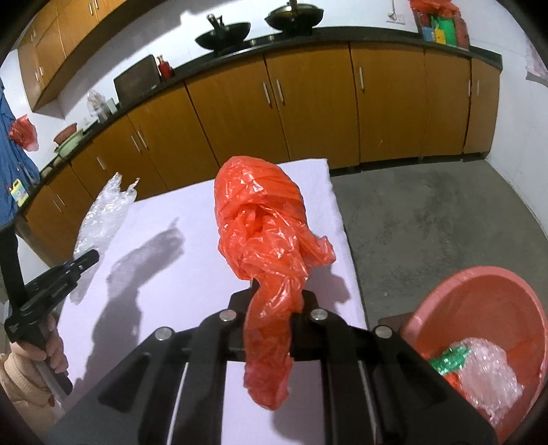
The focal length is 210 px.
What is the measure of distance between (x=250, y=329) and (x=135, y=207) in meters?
0.514

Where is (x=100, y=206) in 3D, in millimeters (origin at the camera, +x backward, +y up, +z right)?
(-191, 21, -208)

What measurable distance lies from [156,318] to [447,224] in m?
1.091

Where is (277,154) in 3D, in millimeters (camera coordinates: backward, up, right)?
(-1033, 354, 22)

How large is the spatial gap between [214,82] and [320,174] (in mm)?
778

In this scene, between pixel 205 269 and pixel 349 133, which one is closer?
pixel 205 269

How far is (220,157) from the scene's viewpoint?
1046mm

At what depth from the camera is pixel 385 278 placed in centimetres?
68.5

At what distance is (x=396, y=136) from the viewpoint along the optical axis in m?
0.909

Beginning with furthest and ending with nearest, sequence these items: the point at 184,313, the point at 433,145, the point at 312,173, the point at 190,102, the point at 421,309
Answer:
the point at 433,145
the point at 190,102
the point at 312,173
the point at 184,313
the point at 421,309

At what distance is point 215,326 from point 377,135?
1.133 metres

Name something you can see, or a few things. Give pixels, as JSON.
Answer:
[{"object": "bag", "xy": [264, 233]}]

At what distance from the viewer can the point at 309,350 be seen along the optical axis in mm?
65

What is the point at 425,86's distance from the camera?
0.669 metres

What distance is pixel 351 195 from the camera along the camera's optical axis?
1.009m

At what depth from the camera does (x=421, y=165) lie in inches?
40.10

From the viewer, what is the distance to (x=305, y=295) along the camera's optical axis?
96mm

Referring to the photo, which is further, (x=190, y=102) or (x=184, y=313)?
(x=190, y=102)
